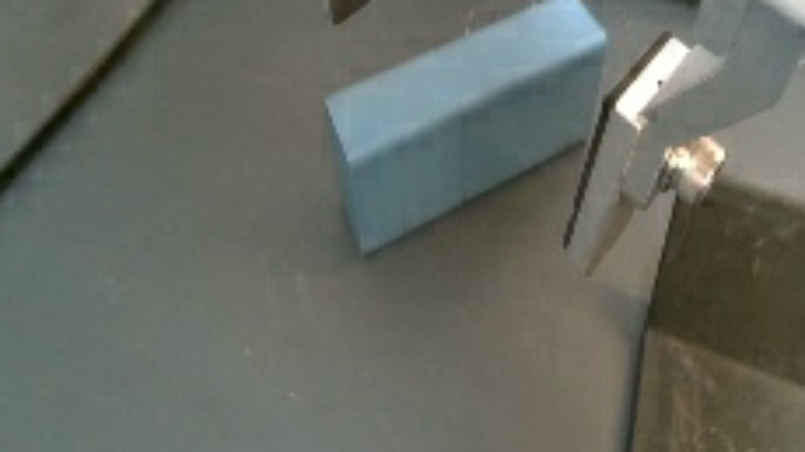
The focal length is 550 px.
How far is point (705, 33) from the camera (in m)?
0.097
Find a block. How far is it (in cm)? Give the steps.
Position in the image: (418, 138)
Edge pixels: (341, 178), (604, 46)
Apparent size = √((604 - 341)² + (178 - 46)²) = 294 px
Actual size ≈ 10.0 cm
Distance = focal length × actual size / apparent size = 550 × 10.0 / 294 = 18.7 cm
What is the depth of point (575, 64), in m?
0.195
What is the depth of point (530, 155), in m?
0.208
